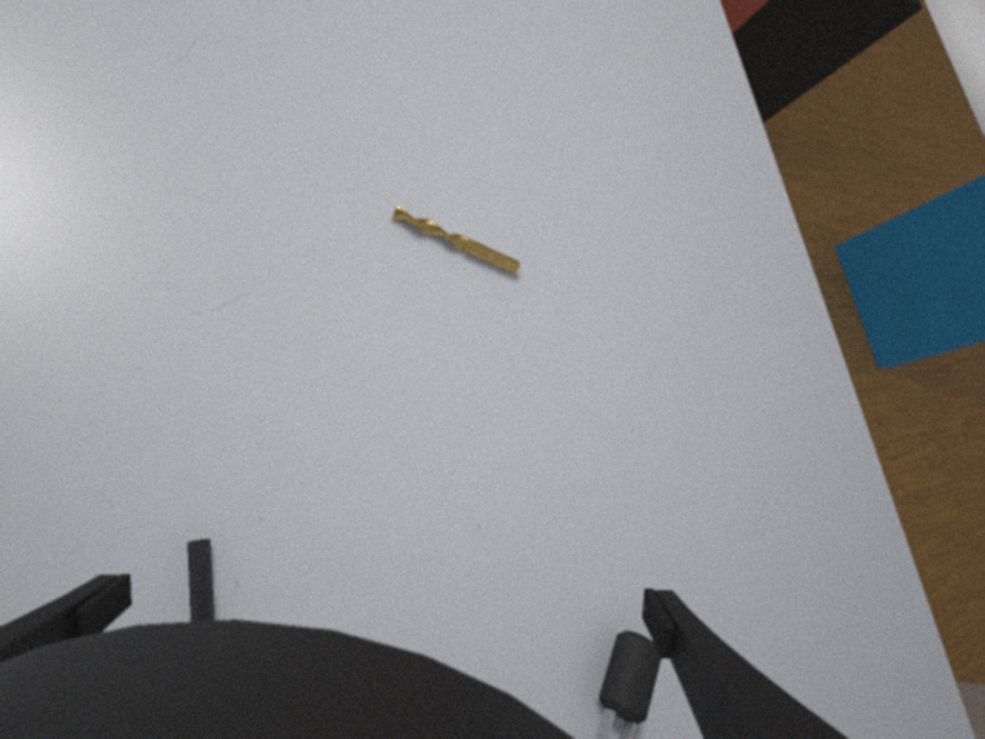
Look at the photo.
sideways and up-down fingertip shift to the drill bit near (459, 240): Right 8mm, up 88mm.
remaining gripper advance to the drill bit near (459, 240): 201mm.
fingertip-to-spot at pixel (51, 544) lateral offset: Left 122mm.
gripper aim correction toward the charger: Right 86mm, down 114mm.
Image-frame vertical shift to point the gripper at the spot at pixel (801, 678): Down.
